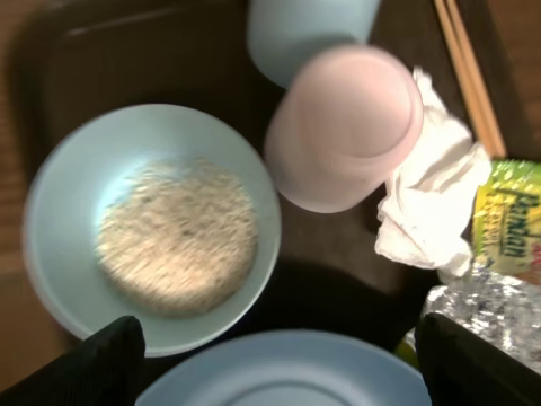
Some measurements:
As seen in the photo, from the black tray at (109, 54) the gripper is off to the right.
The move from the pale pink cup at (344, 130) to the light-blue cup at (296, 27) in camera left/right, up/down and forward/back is 0.018 metres to the left, 0.055 metres up and 0.028 metres forward.
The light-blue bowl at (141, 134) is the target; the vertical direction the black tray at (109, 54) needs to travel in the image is down.
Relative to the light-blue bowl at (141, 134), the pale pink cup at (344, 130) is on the right in the image.
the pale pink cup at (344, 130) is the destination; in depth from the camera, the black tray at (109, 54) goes closer
